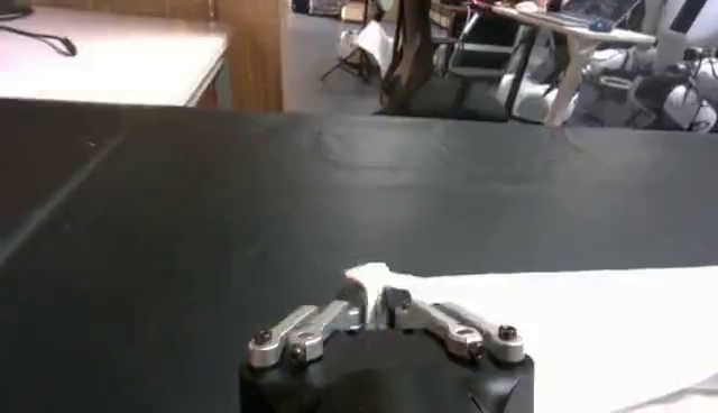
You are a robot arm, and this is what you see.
Operator: Depth reading at the T-shirt seen at (583, 327) in cm? Answer in a sentence.
Robot: The distance from the camera to the T-shirt seen at (583, 327) is 23.1 cm.
Operator: What's the distance from my viewpoint to pixel (270, 89) in cm? Answer in a sentence.
Robot: The estimated depth of pixel (270, 89) from the camera is 94.5 cm.
Operator: How distant is pixel (328, 221) from the T-shirt seen at (583, 327) in cm? Answer in a sentence.
Robot: The T-shirt seen at (583, 327) and pixel (328, 221) sit about 19.9 cm from each other.
Operator: Determine the distance from pixel (270, 89) to pixel (439, 24). Report lengths in cm. Answer in a sentence.
Robot: The segment joining pixel (270, 89) and pixel (439, 24) has a length of 177.9 cm.
Operator: Pixel (53, 103) from pixel (33, 235), distance in cm? Tell me briefly.
Robot: Straight-line distance, pixel (53, 103) to pixel (33, 235): 26.7 cm.
Operator: Which has the larger depth value, pixel (550, 58) or pixel (328, 221)? Answer in a sentence.
Robot: Comparing pixel (550, 58) with pixel (328, 221), the object at greater depth is pixel (550, 58).
Operator: Work out how far pixel (53, 103) is from the camera's viewpoint. Report lengths in cm. Answer in a sentence.
Robot: In this image, the depth of pixel (53, 103) is roughly 44.6 cm.
Operator: Pixel (439, 24): less than 460 cm from camera?
Robot: Yes
